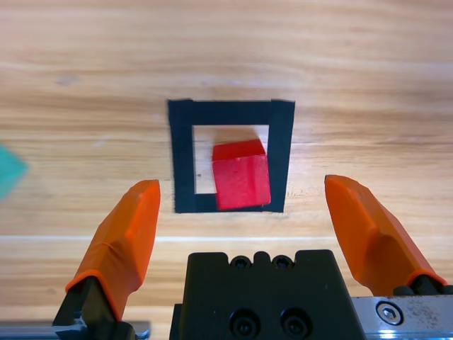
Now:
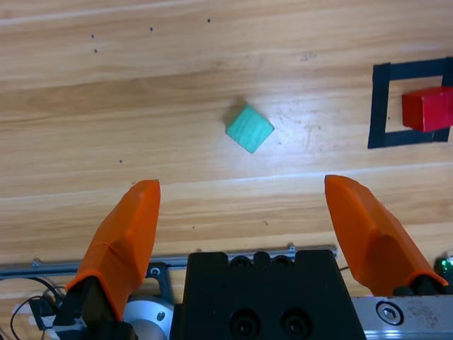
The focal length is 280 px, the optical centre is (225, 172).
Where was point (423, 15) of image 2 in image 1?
[232, 37]
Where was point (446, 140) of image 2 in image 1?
[281, 211]
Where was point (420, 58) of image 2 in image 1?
[234, 97]
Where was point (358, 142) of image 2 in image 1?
[160, 203]
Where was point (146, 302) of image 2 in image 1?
out of view
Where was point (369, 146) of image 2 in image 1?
[177, 210]
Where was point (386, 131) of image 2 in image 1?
[198, 192]
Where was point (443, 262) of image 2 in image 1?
out of view
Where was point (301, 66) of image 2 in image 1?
[61, 92]
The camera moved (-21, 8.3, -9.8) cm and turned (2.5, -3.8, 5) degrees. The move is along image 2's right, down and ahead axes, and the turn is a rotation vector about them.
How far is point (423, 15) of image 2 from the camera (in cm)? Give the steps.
Same point in image 1: (232, 37)
Lens distortion: small
Corrected for the turn = (232, 37) rotated by (-2.5, 3.8, -5) degrees = (239, 51)
Parallax in x = 239 - 423 = -184 px
Pixels from centre = 239 - 225 = 14 px
Depth = (focal length × move right - pixels from centre × move ahead) / parallax = (280 × (-21) - 14 × (-9.8)) / (-184) = (-5880 - (-137.2)) / (-184) = -5742.8 / (-184) = 31.2 cm
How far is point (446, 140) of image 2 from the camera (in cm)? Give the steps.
Same point in image 1: (281, 211)
Lens distortion: small
Corrected for the turn = (281, 211) rotated by (-2.5, 3.8, -5) degrees = (305, 218)
Parallax in x = 305 - 446 = -141 px
Pixels from centre = 305 - 225 = 80 px
Depth = (focal length × move right - pixels from centre × move ahead) / parallax = (280 × (-21) - 80 × (-9.8)) / (-141) = (-5880 - (-784)) / (-141) = -5096 / (-141) = 36.1 cm
